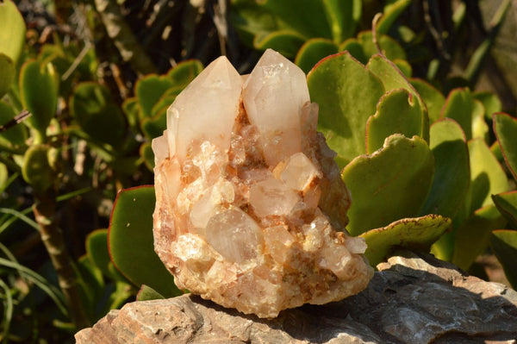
Which is closest to the camera between the sunlit leaf @ (344, 103) and the plant stem @ (59, 255)? Use a full sentence.

The sunlit leaf @ (344, 103) and the plant stem @ (59, 255) differ in depth, and the closer of them is the sunlit leaf.

Which one is less deep in the scene, the thick fleshy leaf @ (448, 178) or the tangerine quartz crystal @ (253, 195)? Use a full sentence.

Comparing the thick fleshy leaf @ (448, 178) with the tangerine quartz crystal @ (253, 195), the nearer to the camera is the tangerine quartz crystal.

How about the tangerine quartz crystal @ (253, 195), does it exceed 24 centimetres across? (yes/no)

no

Not the length, the width: how wide is the plant stem @ (59, 255)? Use a full sentence.

Width-wise, the plant stem @ (59, 255) comes in at 1.1 centimetres.

Tell me the distance between the tangerine quartz crystal @ (253, 195) and the plant stem @ (59, 255). Use a full sentence.

As the crow flies, the tangerine quartz crystal @ (253, 195) to the plant stem @ (59, 255) is 23.6 centimetres.

